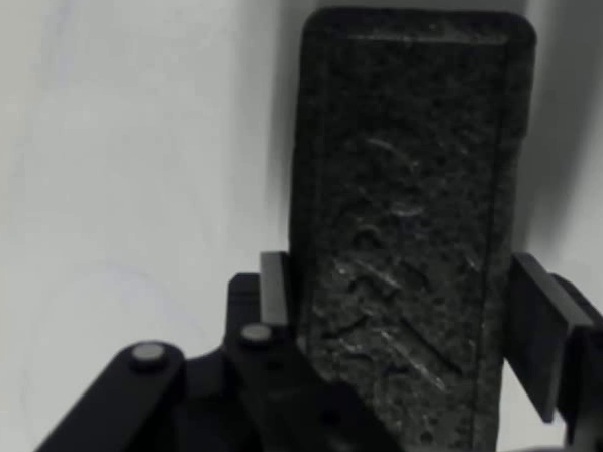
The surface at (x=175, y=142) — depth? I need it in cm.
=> Roughly 18.3 cm.
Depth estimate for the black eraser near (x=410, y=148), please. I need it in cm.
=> That's 15.4 cm.
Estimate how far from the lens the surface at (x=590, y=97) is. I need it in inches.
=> It's 6.7 in away.
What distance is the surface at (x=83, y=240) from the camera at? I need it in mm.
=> 193 mm.
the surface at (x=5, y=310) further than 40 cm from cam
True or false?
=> false
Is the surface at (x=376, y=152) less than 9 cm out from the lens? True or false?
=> false
